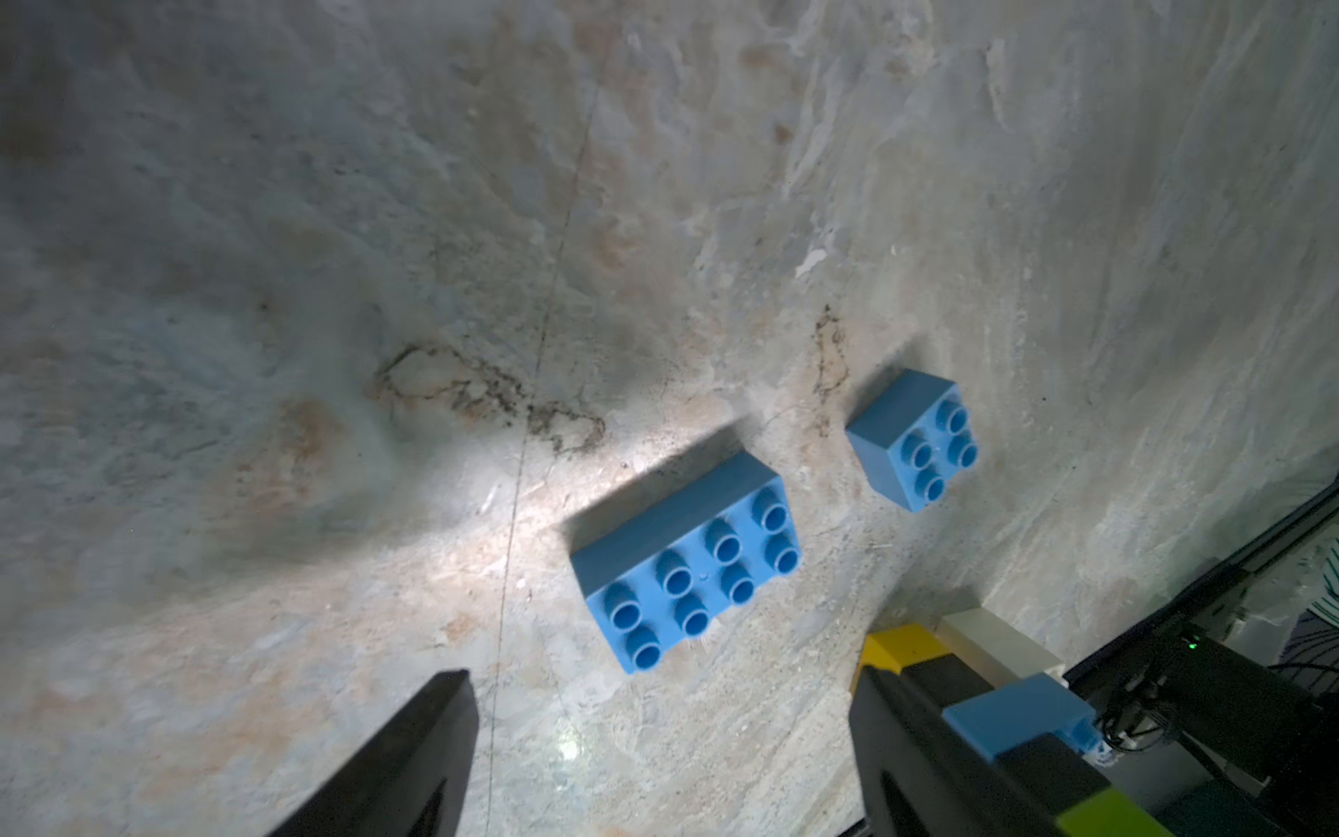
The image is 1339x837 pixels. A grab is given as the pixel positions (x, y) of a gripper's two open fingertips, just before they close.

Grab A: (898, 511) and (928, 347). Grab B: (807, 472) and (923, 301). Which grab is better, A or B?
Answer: A

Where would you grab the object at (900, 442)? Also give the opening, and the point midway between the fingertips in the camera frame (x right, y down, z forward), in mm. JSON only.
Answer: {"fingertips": [[845, 510], [958, 361]], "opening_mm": 64, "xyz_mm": [86, 3, 167]}

